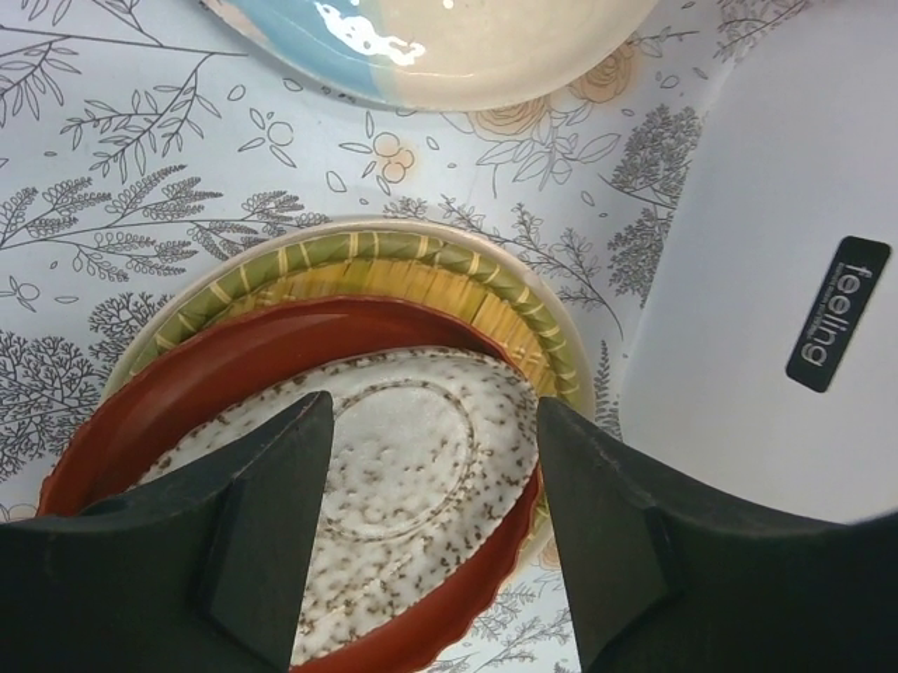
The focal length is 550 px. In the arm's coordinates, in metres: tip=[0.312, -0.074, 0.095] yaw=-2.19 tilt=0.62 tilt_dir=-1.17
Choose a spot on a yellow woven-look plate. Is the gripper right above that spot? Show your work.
Yellow woven-look plate: pixel (428, 265)
Going straight down, the gripper lands at: (398, 363)
Offset right in the image ~ 0.016 m
Offset up in the image ~ 0.027 m
Image right, in the arm's axes = (cos(yaw), sin(yaw)) = (cos(-2.19), sin(-2.19)) = (-0.580, -0.814)
Image up, in the arm's axes = (-sin(yaw), cos(yaw)) = (0.814, -0.580)
Move = offset right * image right + offset up * image up = 0.016 * (-0.580, -0.814) + 0.027 * (0.814, -0.580) = (0.013, -0.029) m
Target = tip + move = (0.312, -0.074) + (0.013, -0.029) = (0.325, -0.103) m
Length of the move = sqrt(0.013**2 + (-0.029)**2) = 0.032 m
Lined up (within 0.02 m)? 0.032 >= 0.02, so no
